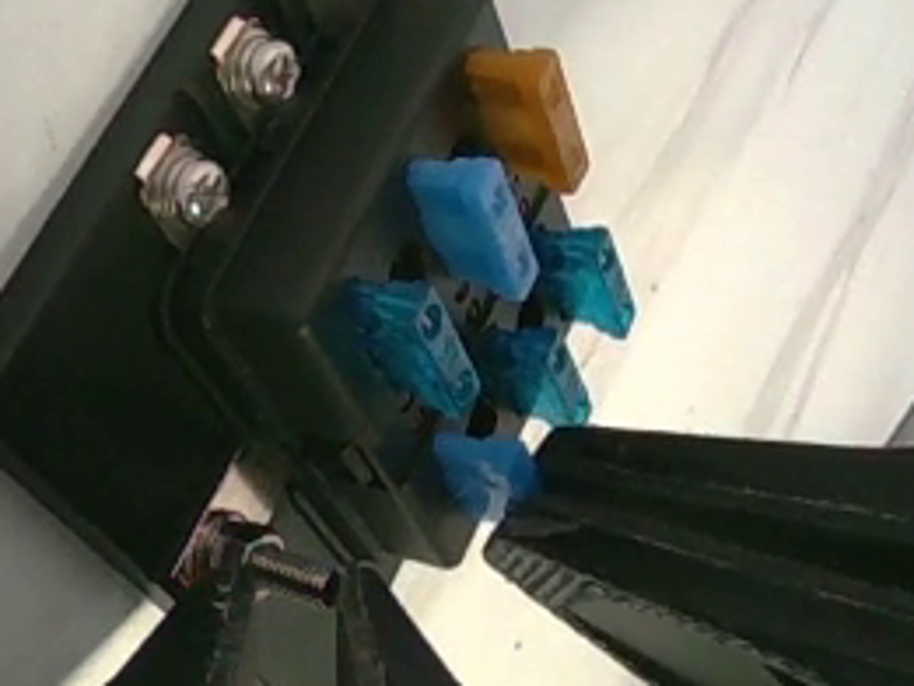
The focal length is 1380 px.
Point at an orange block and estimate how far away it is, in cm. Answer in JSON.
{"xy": [523, 99], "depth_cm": 14.1}
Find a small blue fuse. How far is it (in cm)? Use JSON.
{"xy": [407, 327], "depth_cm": 13.4}
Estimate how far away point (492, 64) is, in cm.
14.2
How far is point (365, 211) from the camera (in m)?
0.134
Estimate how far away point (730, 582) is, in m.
0.139
